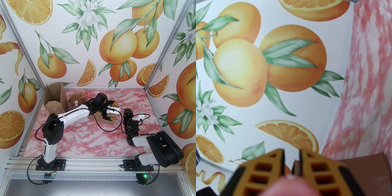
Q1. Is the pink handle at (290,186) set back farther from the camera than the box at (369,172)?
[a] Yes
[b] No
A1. b

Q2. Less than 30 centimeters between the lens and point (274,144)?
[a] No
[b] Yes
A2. a

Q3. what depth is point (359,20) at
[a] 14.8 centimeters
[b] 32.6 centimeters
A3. b

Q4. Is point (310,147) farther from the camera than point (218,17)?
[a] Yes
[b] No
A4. a

